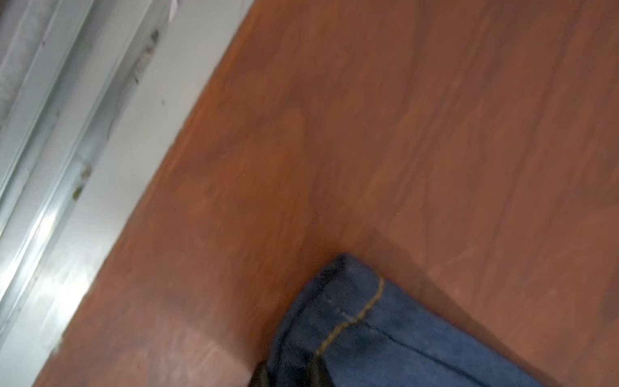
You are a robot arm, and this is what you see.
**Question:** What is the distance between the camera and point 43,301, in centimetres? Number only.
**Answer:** 8.6

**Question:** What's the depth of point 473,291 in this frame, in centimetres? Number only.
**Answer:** 9.5

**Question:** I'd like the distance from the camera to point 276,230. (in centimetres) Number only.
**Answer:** 8.6

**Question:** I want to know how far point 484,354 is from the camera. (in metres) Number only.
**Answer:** 0.094

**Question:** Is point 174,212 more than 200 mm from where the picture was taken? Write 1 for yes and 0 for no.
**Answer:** 0

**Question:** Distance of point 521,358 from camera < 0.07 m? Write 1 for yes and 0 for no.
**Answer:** 0

